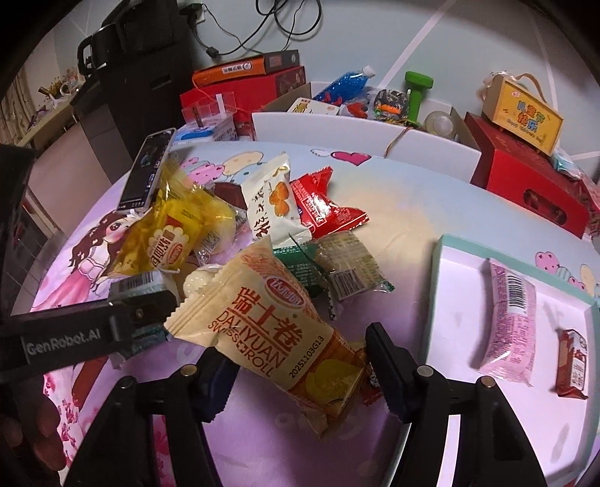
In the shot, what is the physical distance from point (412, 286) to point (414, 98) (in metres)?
0.524

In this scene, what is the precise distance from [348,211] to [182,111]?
493 millimetres

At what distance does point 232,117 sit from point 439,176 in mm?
484

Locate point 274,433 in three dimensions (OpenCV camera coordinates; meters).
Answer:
(-0.020, 0.117, 0.127)

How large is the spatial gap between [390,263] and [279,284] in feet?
0.448

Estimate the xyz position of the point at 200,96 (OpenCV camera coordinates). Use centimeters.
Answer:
(-27.4, -44.8, 44.9)

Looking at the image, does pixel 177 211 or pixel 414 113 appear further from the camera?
pixel 414 113

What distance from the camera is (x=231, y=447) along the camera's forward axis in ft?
0.395

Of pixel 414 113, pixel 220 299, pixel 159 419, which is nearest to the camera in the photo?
pixel 220 299

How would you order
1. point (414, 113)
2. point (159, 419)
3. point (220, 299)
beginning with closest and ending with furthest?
1. point (220, 299)
2. point (159, 419)
3. point (414, 113)

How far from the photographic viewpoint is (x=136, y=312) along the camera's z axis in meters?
0.100

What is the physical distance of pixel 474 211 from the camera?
0.233m

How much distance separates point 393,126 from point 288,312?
0.338 m

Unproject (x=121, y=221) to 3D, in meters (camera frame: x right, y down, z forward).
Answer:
(-0.279, -0.066, 0.268)

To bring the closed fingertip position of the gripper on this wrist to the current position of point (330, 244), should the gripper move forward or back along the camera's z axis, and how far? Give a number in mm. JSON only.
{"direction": "forward", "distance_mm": 32}

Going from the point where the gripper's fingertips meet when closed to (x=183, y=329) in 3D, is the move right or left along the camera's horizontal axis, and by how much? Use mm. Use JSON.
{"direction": "left", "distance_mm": 52}

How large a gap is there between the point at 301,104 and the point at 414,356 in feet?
1.665

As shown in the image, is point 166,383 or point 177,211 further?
point 177,211

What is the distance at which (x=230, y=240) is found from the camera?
21.2 cm

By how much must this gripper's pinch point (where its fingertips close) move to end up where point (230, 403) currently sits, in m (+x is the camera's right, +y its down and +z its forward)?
(-0.054, 0.065, 0.011)

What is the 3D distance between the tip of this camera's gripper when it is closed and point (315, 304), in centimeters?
5.4

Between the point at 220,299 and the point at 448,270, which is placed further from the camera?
the point at 448,270

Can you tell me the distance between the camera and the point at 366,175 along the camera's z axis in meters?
0.271

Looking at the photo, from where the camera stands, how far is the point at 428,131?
1.189 ft

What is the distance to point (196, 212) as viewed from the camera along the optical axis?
0.167 metres

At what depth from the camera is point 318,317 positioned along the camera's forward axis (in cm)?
9.9

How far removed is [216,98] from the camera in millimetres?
442
